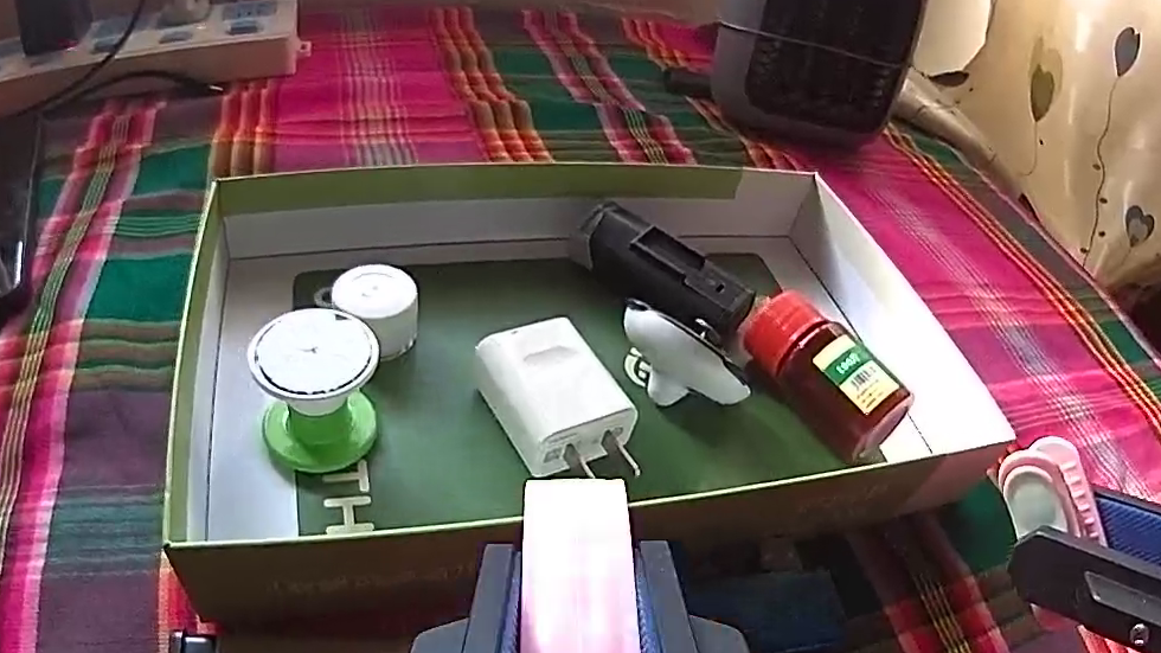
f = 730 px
Suppose a depth-based mist overlay is applied to the picture. Which of the pink clip at 576,590 or the charger at 557,408 would be hidden more by the mist? Answer in JSON.
Answer: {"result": "the charger"}
Is the claim 'the pink clip at 576,590 is nearer the camera than the charger at 557,408' false? Answer in JSON.
Answer: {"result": "no"}
Suppose a camera move to centre the box at 191,472 is too large. Which side of centre will the box at 191,472 end up on, right or left? Answer in JSON.
Answer: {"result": "right"}
